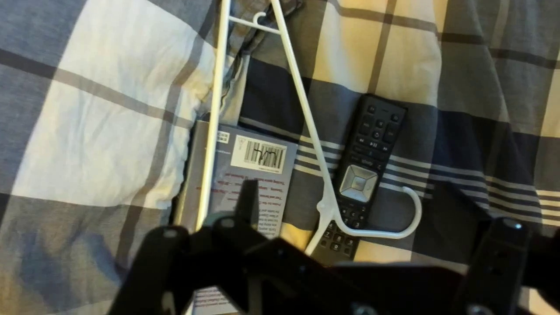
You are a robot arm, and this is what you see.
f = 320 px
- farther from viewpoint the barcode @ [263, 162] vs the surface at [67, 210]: barcode @ [263, 162]
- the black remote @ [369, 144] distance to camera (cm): 33
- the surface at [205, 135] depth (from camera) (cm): 27
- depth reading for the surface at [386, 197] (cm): 35
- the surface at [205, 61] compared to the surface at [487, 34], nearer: surface at [205, 61]
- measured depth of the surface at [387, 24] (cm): 33
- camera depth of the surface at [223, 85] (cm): 29
